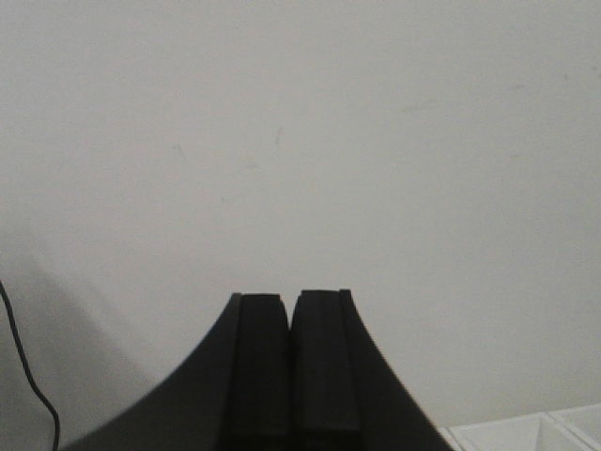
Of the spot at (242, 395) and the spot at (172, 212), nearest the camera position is the spot at (242, 395).
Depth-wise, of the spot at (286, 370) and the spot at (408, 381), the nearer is the spot at (286, 370).
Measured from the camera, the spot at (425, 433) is 7 cm away.
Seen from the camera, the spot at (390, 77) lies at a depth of 79 cm.
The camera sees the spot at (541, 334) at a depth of 81 cm.
